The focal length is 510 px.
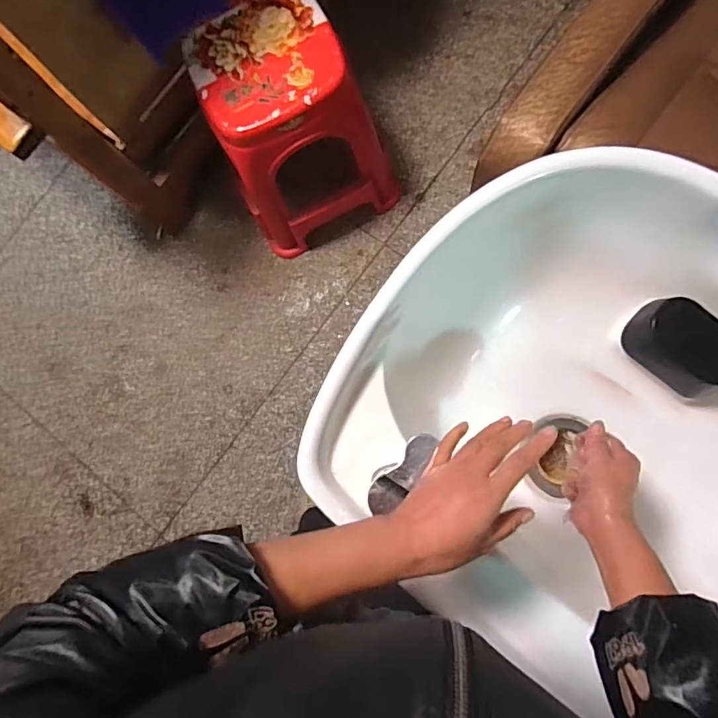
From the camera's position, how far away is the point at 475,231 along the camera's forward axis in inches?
21.42

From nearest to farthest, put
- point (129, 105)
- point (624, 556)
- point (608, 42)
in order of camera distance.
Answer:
point (624, 556) < point (608, 42) < point (129, 105)

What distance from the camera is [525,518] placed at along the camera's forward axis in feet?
1.345

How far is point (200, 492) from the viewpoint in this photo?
131.5 centimetres

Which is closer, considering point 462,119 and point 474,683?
point 474,683

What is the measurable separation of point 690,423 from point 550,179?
0.349m

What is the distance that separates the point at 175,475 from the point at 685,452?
114.8cm

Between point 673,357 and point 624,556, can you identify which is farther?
point 673,357

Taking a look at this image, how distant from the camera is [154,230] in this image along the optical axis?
1378 mm

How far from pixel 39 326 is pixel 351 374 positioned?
1.274m

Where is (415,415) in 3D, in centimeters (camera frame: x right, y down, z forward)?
(7.0, 7.0, 62.9)

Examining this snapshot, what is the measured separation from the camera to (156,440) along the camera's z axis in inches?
52.82

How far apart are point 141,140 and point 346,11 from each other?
0.631 metres

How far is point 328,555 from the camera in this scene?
14.07 inches

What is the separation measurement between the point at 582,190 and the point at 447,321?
0.206 metres

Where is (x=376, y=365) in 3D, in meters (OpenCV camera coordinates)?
(0.019, 0.007, 0.559)

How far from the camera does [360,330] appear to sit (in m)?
0.530

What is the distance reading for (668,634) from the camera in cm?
36.3

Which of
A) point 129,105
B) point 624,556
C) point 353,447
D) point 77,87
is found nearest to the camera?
point 624,556

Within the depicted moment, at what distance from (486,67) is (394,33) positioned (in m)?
0.267

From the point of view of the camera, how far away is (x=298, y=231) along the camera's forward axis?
1.284 m

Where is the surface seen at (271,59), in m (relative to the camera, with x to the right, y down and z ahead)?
(-0.162, -0.556, 0.936)

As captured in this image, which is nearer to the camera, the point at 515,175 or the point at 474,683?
the point at 474,683
